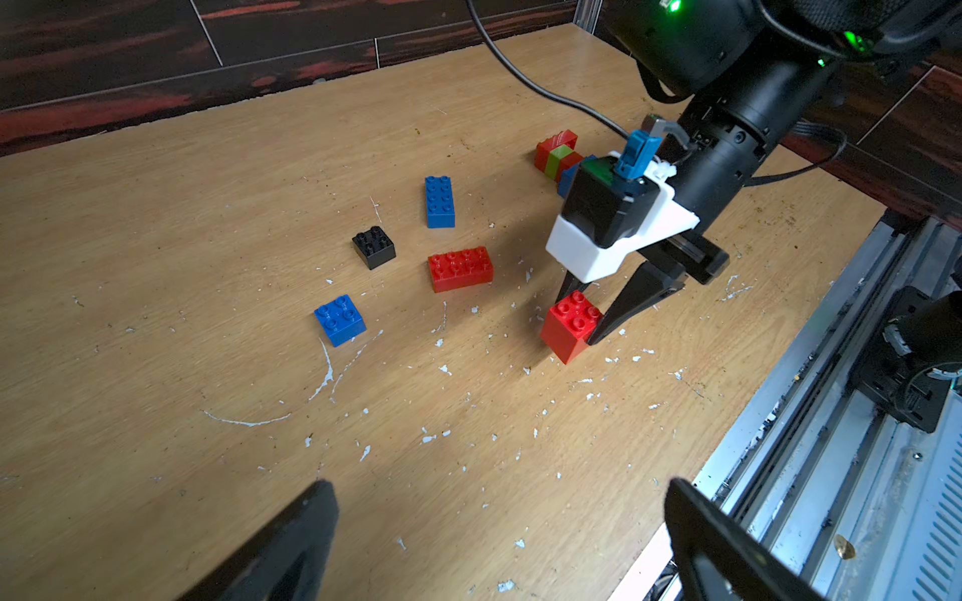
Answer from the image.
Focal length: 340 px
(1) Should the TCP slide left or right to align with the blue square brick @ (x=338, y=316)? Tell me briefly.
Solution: Left.
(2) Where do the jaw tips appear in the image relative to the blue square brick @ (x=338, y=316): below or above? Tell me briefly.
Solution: In the image, the jaw tips are below the blue square brick @ (x=338, y=316).
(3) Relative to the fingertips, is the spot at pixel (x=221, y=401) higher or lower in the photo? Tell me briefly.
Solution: In the photo, the spot at pixel (x=221, y=401) appears higher than the fingertips.
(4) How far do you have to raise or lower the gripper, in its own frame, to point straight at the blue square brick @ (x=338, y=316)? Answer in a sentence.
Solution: Go 5.8 centimetres down.
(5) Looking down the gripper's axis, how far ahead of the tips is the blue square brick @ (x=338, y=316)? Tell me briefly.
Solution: Approx. 20.2 centimetres.
